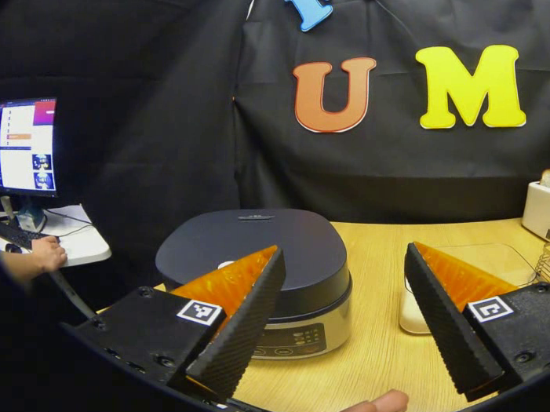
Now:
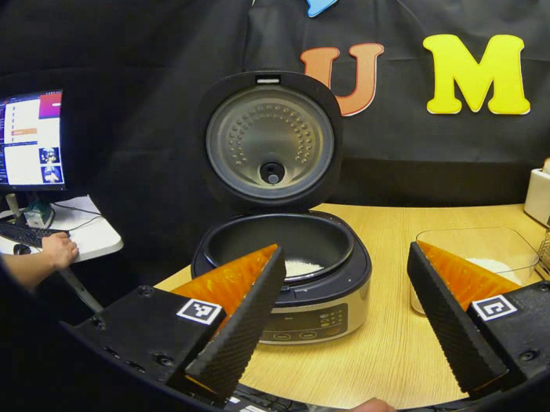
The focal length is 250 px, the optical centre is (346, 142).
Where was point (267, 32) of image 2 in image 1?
[260, 47]
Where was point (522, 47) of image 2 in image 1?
[517, 57]
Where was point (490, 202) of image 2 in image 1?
[486, 217]
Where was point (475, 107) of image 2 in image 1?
[469, 120]
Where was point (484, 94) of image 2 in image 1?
[478, 107]
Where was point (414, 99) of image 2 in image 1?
[407, 114]
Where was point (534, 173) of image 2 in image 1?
[532, 186]
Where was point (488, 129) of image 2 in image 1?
[483, 143]
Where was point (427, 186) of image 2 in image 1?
[421, 202]
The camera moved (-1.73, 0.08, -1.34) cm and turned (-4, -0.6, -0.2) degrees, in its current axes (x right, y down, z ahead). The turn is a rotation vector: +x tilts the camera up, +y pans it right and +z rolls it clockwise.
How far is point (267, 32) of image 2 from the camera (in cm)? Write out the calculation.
Match in image 1: (260, 47)
Lens distortion: too large to triangulate
Estimated depth ≈ 91.2 cm
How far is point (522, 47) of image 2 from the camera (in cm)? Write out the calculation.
Match in image 1: (517, 57)
Lens distortion: too large to triangulate
Estimated depth ≈ 59.1 cm
